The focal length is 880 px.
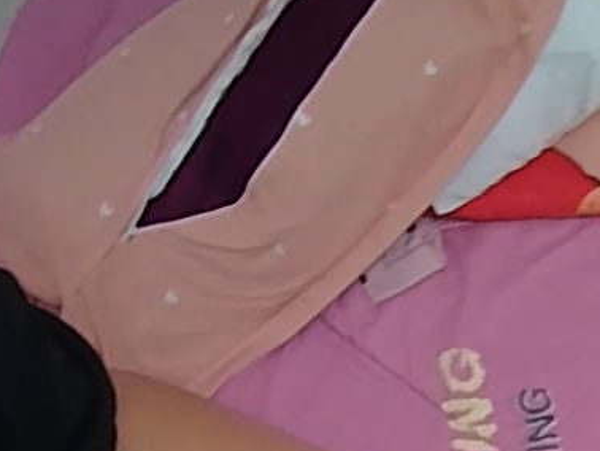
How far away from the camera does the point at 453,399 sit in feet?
2.956

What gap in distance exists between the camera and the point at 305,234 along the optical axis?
0.921 meters

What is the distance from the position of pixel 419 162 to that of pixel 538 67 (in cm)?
16.2

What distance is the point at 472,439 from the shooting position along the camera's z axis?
876 millimetres

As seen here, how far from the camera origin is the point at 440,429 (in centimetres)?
88.7

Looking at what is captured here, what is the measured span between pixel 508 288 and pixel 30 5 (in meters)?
0.877

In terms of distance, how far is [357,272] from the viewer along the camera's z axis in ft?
3.079

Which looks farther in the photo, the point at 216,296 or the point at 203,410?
the point at 216,296

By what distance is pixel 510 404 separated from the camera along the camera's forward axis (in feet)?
2.924

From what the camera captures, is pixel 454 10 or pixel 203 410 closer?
pixel 203 410

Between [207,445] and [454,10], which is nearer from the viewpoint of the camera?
[207,445]

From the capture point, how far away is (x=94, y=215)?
3.088ft

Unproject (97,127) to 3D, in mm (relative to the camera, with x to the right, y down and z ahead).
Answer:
(-221, -107, 972)

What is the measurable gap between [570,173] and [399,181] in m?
0.205

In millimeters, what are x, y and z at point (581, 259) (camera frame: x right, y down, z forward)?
(315, 38, 977)

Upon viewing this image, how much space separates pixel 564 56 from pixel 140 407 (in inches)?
26.27

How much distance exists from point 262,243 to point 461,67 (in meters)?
0.277

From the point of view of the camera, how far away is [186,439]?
0.431 metres

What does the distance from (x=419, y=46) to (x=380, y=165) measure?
129 mm

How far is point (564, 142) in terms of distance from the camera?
99.9cm

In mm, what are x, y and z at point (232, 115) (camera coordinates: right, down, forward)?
(-72, -118, 944)
